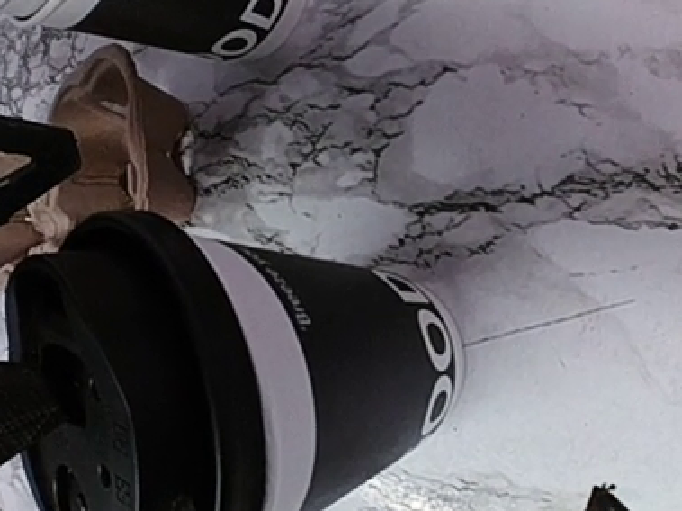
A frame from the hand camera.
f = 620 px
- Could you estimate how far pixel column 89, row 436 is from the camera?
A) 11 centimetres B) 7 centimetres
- A
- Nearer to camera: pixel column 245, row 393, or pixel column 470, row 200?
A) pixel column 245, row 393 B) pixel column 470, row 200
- A
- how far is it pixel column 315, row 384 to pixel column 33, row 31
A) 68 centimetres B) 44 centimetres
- B
